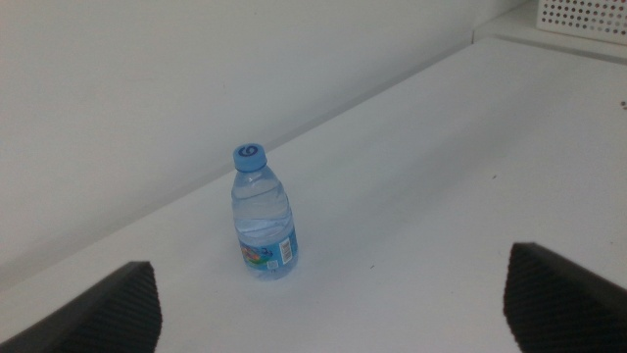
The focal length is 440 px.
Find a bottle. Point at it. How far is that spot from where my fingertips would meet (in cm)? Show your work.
Where the fingertips would meet: pixel (332, 285), depth ≈ 11.9 cm
Bottle: pixel (262, 216), depth ≈ 45.9 cm
Forward = object depth − fingertip depth = 45.9 − 11.9 = 34.0 cm
Right of the fingertips ≈ -6.2 cm
Down from the fingertips ≈ 1.0 cm
Total distance = √(forward² + right² + down²) = √(34.0² + (-6.2)² + 1.0²) = 34.6 cm
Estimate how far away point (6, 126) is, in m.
0.52
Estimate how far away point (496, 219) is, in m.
0.56
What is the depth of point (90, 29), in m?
0.54
